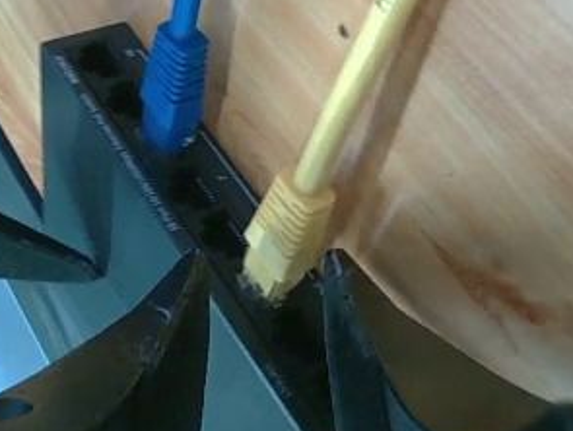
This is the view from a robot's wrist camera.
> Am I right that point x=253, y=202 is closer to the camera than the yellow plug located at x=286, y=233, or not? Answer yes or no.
No
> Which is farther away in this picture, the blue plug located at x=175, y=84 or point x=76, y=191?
point x=76, y=191
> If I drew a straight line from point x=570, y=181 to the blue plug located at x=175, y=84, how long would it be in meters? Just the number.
0.086
